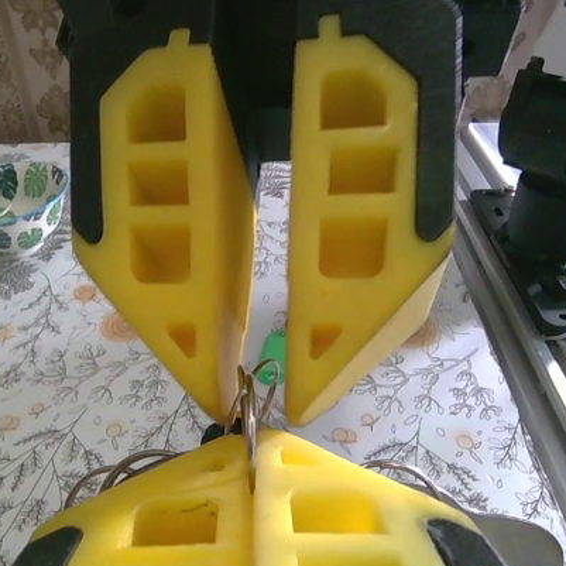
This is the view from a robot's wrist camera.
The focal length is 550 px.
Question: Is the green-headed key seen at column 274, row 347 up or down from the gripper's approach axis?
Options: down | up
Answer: down

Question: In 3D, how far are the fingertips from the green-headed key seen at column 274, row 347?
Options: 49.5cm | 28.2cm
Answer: 28.2cm

